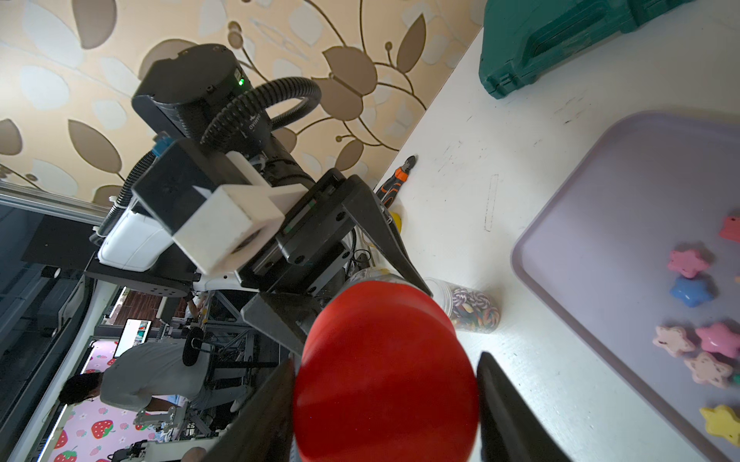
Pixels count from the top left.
<question>To keep the part of the lilac tray seen at (648, 196) in view, which half of the photo should you cover, the left or right?
[A] left [B] right</question>
<answer>[A] left</answer>
<question>If the robot was trying to centre the lilac tray seen at (648, 196), did its aim overshoot to the left?
[A] no [B] yes</question>
<answer>[B] yes</answer>
